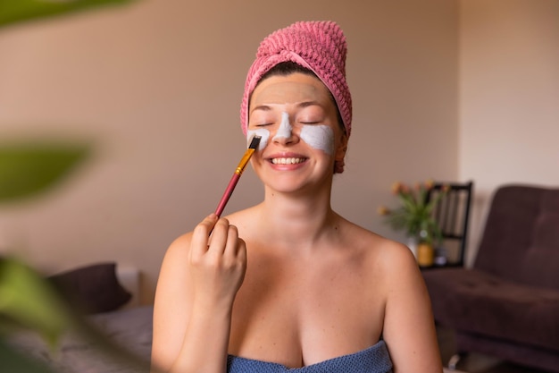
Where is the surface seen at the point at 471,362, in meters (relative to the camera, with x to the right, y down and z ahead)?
(1.05, 0.96, 3.61)

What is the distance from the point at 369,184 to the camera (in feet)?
13.9

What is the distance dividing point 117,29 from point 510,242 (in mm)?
2495

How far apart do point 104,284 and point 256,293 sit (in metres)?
1.76

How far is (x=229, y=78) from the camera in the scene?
3477 millimetres

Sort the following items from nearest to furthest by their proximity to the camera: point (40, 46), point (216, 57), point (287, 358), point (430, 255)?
point (287, 358) → point (40, 46) → point (216, 57) → point (430, 255)

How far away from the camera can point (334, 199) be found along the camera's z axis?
402cm

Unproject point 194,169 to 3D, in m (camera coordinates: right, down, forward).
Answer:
(-0.43, -0.09, 3.36)

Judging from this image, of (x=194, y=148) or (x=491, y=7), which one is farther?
(x=491, y=7)

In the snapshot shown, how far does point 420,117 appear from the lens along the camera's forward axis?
4527 millimetres

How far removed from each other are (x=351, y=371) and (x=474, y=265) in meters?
3.12

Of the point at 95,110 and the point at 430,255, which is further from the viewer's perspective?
the point at 430,255

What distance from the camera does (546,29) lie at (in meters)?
4.30

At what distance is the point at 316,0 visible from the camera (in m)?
3.84

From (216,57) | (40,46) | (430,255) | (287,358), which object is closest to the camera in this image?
(287,358)

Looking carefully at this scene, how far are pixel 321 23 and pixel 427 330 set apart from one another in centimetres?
60

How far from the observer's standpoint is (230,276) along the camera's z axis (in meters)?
0.98

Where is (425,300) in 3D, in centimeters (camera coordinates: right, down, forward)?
(27, 22, 124)

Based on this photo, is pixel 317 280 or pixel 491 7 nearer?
pixel 317 280

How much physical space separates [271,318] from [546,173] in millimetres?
3639

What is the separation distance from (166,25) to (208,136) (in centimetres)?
59

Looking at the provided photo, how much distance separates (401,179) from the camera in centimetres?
442

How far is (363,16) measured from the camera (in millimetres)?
4129
